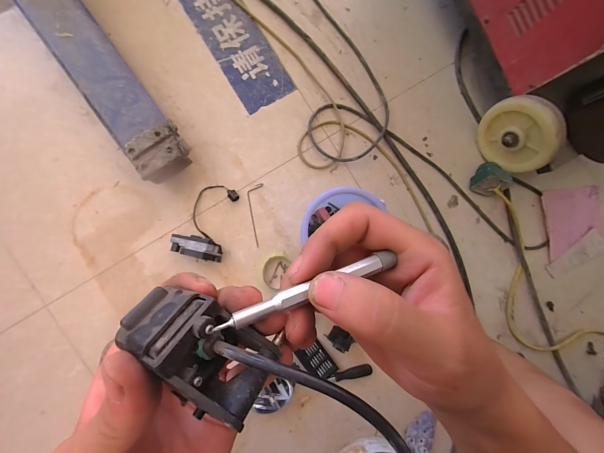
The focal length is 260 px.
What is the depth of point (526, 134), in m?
0.652
